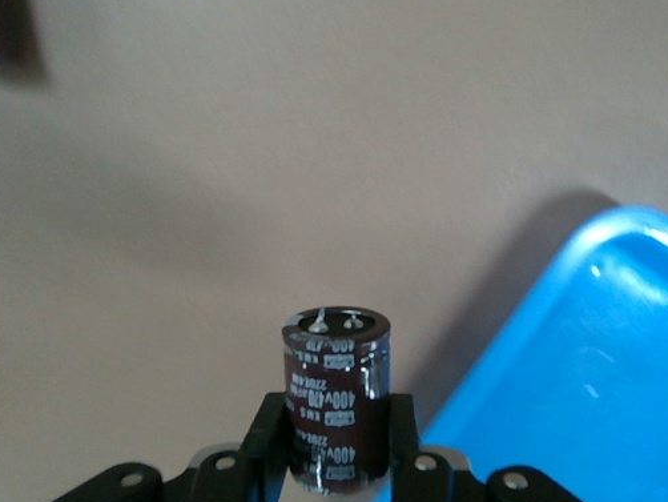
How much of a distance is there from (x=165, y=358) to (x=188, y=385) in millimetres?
20

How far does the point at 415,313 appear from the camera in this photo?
0.288 metres

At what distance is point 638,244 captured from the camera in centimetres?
25.4

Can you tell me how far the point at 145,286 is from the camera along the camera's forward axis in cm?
28.8

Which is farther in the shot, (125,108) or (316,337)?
(125,108)

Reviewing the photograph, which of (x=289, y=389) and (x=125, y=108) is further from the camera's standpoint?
(x=125, y=108)

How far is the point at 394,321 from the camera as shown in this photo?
289 millimetres

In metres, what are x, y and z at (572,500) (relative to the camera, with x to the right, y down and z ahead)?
(0.049, 0.051, 0.102)

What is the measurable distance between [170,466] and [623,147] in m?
0.315

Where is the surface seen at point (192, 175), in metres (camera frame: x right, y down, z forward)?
(-0.073, -0.039, 0.273)

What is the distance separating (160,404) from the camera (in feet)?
1.000

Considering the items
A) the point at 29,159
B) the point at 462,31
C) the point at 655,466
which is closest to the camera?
the point at 462,31

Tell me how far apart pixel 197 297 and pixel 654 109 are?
263mm

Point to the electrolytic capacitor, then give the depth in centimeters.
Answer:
(334, 396), 13.6 centimeters

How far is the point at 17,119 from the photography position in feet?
0.881

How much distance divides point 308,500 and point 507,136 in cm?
24.5

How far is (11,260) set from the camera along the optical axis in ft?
0.938

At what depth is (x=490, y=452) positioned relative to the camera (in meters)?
0.301
